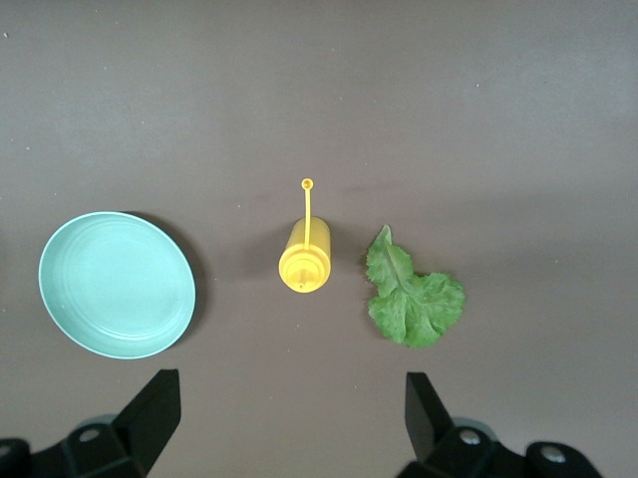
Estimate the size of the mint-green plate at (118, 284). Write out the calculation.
Actual span ≈ 19.6 cm
Edges: (40, 285), (193, 285)
Apparent span = 193 − 40 = 153 px
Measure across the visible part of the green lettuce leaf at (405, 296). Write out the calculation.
Actual span ≈ 14.1 cm
Edges: (366, 265), (447, 329)
Apparent span = √((447 − 366)² + (329 − 265)²) = 103 px
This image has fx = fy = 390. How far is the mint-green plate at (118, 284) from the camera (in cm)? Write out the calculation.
Depth = focal length × actual span / apparent span = 390 × 19.6 / 153 = 50.0 cm
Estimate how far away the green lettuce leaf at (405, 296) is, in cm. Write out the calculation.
Depth = focal length × actual span / apparent span = 390 × 14.1 / 103 = 53.4 cm
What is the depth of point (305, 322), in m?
0.52
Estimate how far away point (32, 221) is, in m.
0.49
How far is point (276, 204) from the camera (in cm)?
48.0
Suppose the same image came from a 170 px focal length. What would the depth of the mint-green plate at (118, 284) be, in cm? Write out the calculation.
Depth = focal length × actual span / apparent span = 170 × 19.6 / 153 = 21.8 cm
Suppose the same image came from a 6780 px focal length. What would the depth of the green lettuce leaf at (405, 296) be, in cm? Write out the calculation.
Depth = focal length × actual span / apparent span = 6780 × 14.1 / 103 = 928.1 cm
